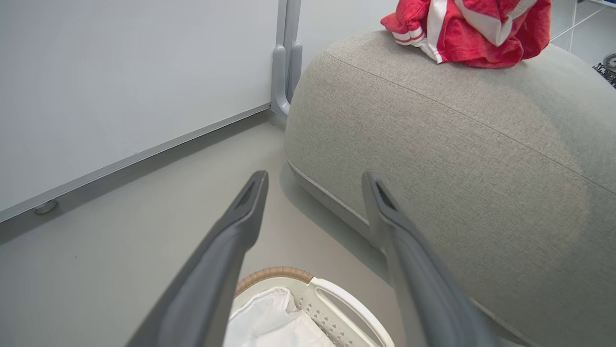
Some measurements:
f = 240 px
Determine whether point (227, 98) is positioned at a distance of less than 40 cm from the camera.
Answer:
No.
I wonder if point (536, 72) is further away from the camera than point (487, 134).
Answer:
Yes.
In this image, is point (201, 169) over 100 cm away from the camera?
Answer:
No.
What's the distance to point (403, 246) from the camera position?
Answer:
7.1 cm.
What is the true 3D distance from point (536, 72) to point (201, 169)?
Answer:
65.4 cm.
